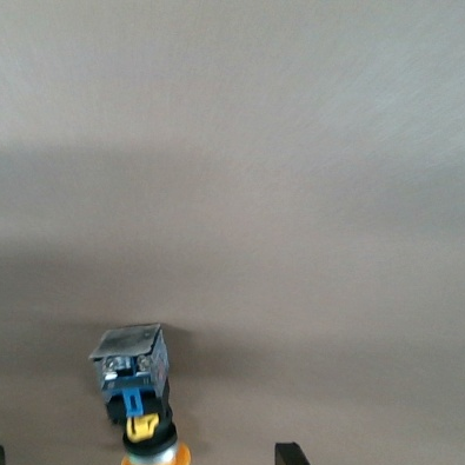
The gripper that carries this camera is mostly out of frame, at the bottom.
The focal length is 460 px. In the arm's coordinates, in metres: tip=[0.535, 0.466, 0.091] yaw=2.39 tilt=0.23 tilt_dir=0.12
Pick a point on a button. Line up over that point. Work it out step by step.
Button: pixel (140, 406)
Where the gripper would land: (175, 343)
Error right in the image ≈ -0.010 m
Error up in the image ≈ -0.014 m
Image right, in the arm's axes = (cos(yaw), sin(yaw)) = (cos(2.39), sin(2.39)) = (-0.731, 0.683)
Image up, in the arm's axes = (-sin(yaw), cos(yaw)) = (-0.683, -0.731)
Move = error right * image right + error up * image up = -0.010 * (-0.731, 0.683) + (-0.014) * (-0.683, -0.731) = (0.017, 0.003) m
New position = tip + move = (0.535, 0.466) + (0.017, 0.003) = (0.552, 0.469) m
Length of the move = sqrt(0.017^2 + 0.003^2) = 0.017 m
Already lined up (within 0.02 m)? 0.017 < 0.02, so yes
